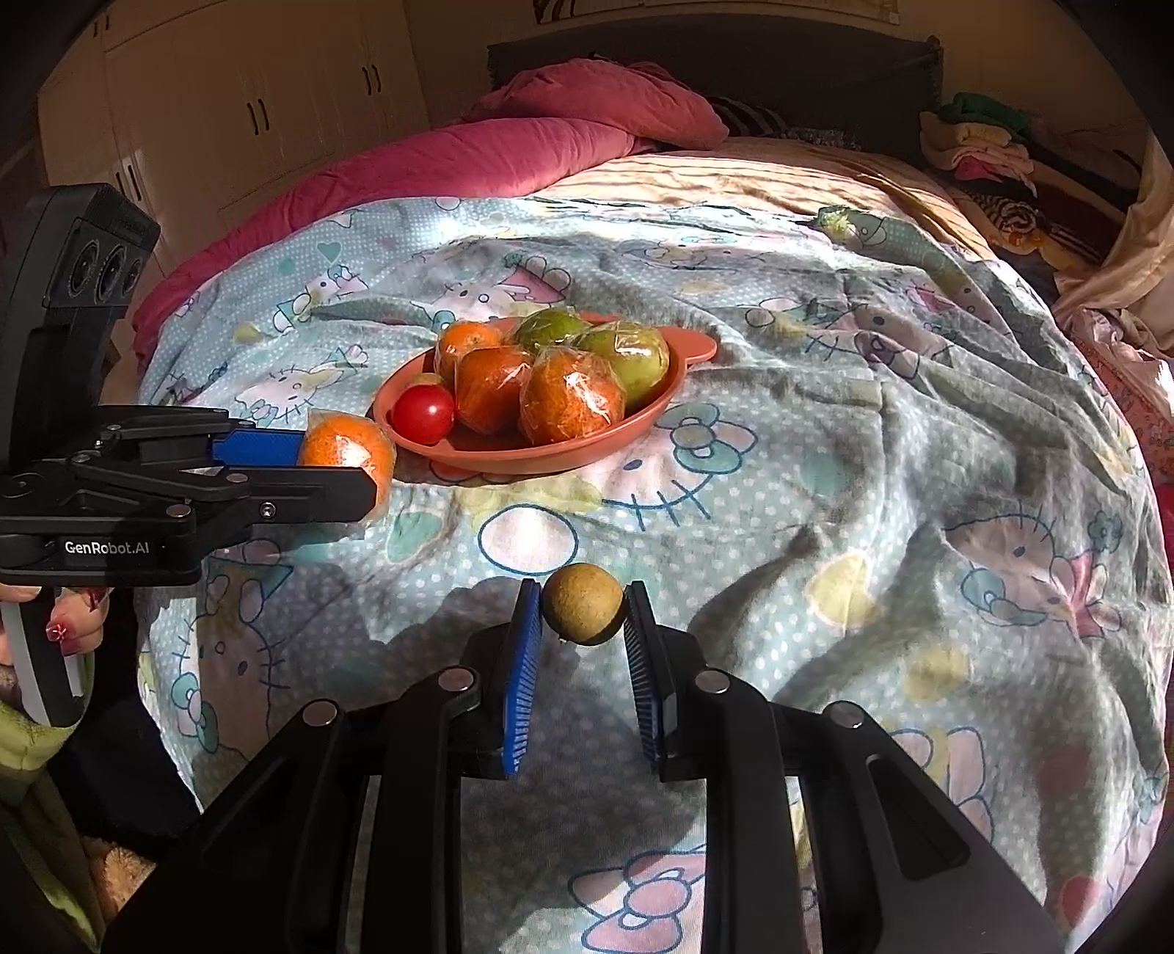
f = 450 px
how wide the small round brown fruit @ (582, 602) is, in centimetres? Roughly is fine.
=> Around 2 centimetres, I'd say.
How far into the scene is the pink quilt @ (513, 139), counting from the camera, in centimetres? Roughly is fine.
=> Close to 57 centimetres.
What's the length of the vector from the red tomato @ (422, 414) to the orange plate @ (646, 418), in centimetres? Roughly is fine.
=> About 10 centimetres.
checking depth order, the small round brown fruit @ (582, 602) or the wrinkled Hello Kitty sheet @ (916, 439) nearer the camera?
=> Pretty sure it's the small round brown fruit.
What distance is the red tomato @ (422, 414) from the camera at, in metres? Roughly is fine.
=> 0.19 metres or so.
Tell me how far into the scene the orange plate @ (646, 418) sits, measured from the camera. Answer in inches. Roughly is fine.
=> 6 inches or so.
